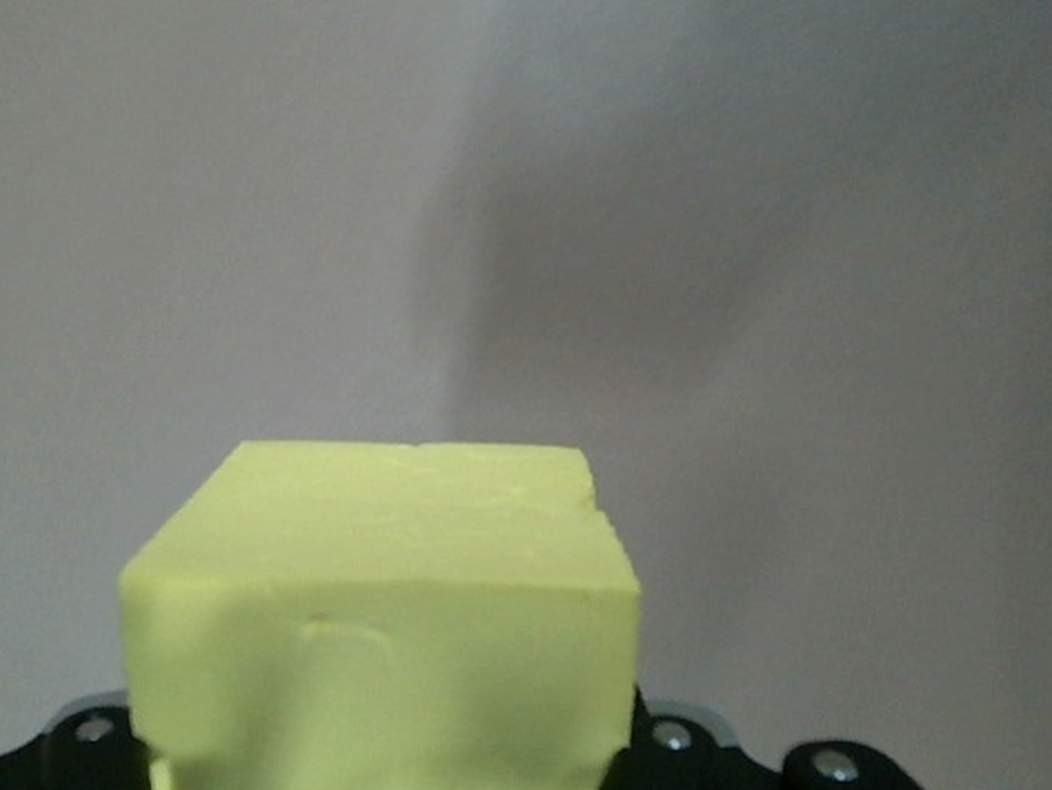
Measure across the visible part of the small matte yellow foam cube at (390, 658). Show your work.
Physical size ≈ 6.2 cm
Edges: (127, 658), (634, 658)
Size in the image = 634 - 127 = 507 px
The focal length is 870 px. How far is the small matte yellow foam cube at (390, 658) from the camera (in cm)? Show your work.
Distance = focal length * physical size / size in the image = 870 * 6.2 / 507 = 10.6 cm
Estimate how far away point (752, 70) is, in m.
0.225
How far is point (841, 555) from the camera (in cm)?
24.4
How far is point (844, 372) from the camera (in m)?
0.235
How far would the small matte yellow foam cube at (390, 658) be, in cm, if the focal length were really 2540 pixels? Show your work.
Distance = focal length * physical size / size in the image = 2540 * 6.2 / 507 = 31.1 cm
